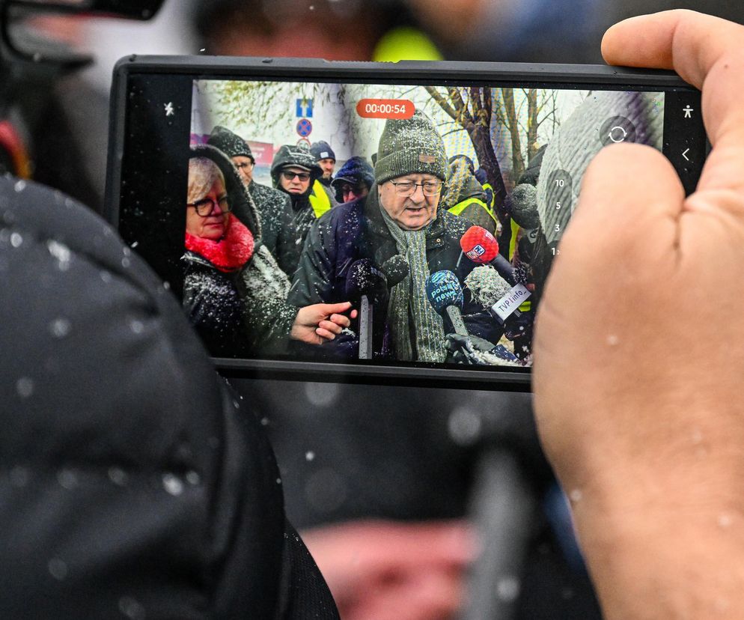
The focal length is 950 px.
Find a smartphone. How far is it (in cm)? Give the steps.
Pixel: (371, 200)
Edges: (111, 218), (699, 173)
Apparent size = √((699 − 111)² + (218 − 173)²) = 590 px
Physical size ≈ 16.5 cm
Depth = focal length × physical size ÷ apparent size = 950 × 16.5 ÷ 590 = 26.6 cm
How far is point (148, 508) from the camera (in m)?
0.154
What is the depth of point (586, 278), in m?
0.190
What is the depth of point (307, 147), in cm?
26.6
